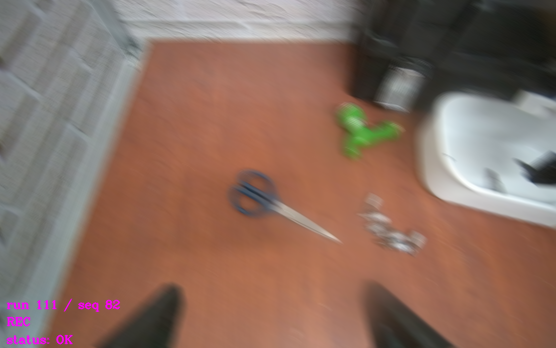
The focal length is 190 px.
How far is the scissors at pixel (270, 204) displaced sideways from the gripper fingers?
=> Left 5 millimetres.
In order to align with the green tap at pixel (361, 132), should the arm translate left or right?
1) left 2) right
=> 2
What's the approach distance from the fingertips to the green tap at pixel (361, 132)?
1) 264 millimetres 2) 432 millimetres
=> 1
